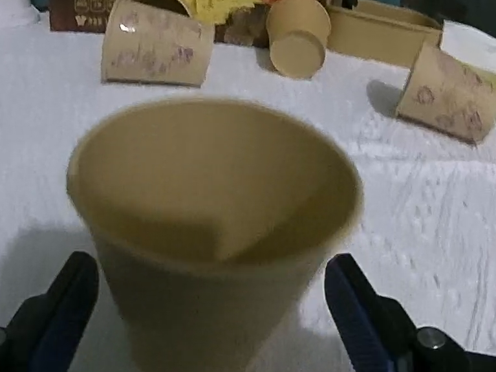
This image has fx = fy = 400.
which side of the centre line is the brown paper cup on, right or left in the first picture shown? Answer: Left.
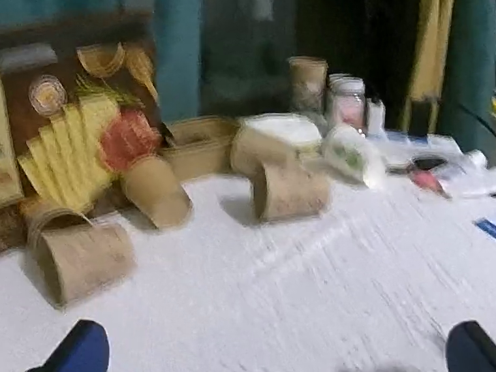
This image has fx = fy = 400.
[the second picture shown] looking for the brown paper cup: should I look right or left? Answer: Left.
